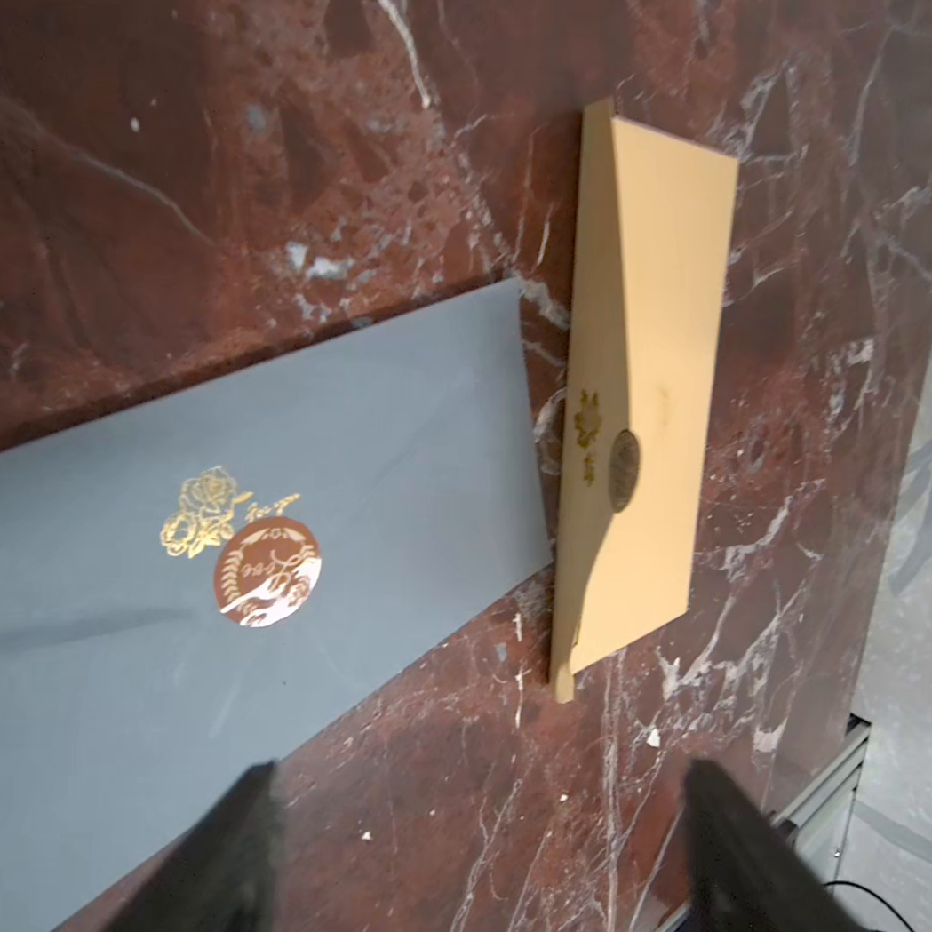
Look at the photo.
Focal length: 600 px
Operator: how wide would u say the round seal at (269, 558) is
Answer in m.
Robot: That'd be about 0.028 m.
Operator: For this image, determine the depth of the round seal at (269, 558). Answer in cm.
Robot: Its depth is about 16.8 cm.
